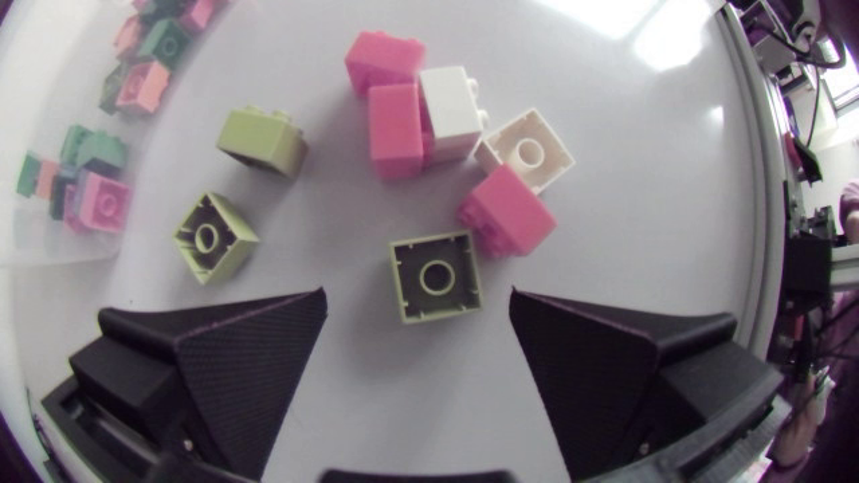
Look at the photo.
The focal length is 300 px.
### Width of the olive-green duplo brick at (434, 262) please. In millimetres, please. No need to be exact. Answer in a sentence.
It's about 32 mm across.

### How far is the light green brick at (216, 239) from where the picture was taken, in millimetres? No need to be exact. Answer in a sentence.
It's about 114 mm away.

